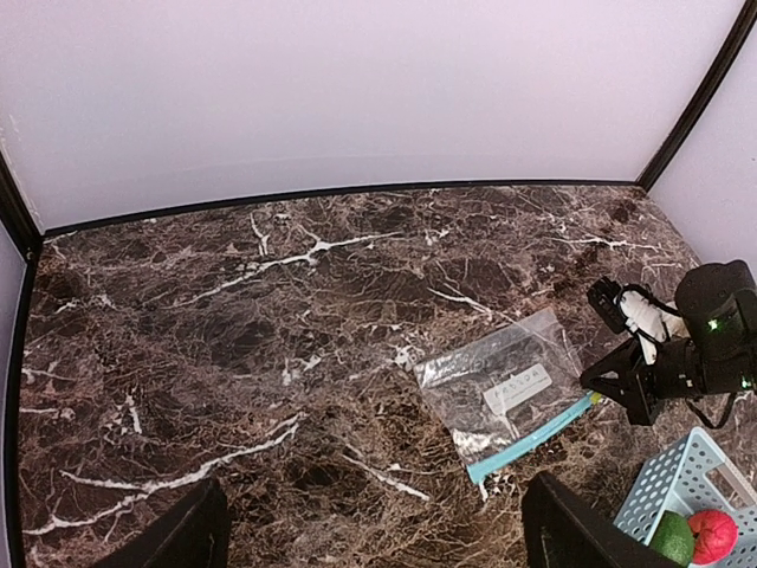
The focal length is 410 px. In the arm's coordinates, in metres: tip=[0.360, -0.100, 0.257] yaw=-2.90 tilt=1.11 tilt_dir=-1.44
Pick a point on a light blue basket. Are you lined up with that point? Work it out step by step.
Light blue basket: pixel (660, 488)
Where the gripper would land if lowered vertically: (313, 543)
Offset right in the image ~ 0.315 m
Offset up in the image ~ 0.010 m
Image right, in the arm's axes = (cos(yaw), sin(yaw)) = (cos(-2.90), sin(-2.90)) = (-0.971, -0.239)
Image up, in the arm's axes = (-sin(yaw), cos(yaw)) = (0.239, -0.971)
Move = offset right * image right + offset up * image up = 0.315 * (-0.971, -0.239) + 0.010 * (0.239, -0.971) = (-0.303, -0.085) m
New position = tip + move = (0.360, -0.100) + (-0.303, -0.085) = (0.057, -0.185) m
Distance to move = sqrt((-0.303)**2 + (-0.085)**2) = 0.315 m
Lined up (within 0.02 m)? 0.315 >= 0.02, so no
